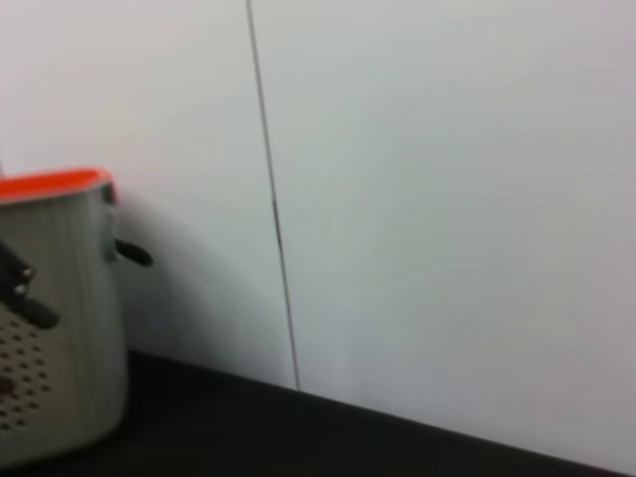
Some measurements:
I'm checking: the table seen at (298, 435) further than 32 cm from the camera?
Yes
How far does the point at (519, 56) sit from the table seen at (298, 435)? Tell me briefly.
Looks like 33.4 cm.
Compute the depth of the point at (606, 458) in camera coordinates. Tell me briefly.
Looks like 42.0 cm.
